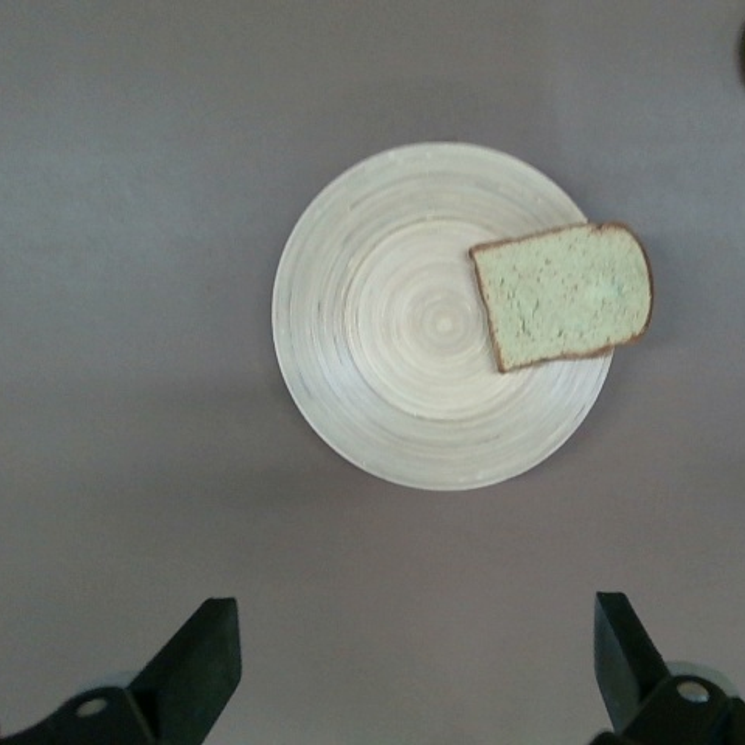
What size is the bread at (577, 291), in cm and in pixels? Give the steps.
Physical size ≈ 14.1 cm
Edges: (486, 310), (651, 276)
Apparent size = √((651 − 486)² + (310 − 276)²) = 168 px
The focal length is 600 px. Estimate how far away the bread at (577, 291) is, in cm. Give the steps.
Depth = focal length × physical size ÷ apparent size = 600 × 14.1 ÷ 168 = 50.4 cm
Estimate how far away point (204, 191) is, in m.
0.55
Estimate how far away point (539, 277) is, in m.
0.51
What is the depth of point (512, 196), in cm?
51.0
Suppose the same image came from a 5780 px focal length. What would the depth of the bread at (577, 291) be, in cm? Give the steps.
Depth = focal length × physical size ÷ apparent size = 5780 × 14.1 ÷ 168 = 485.1 cm
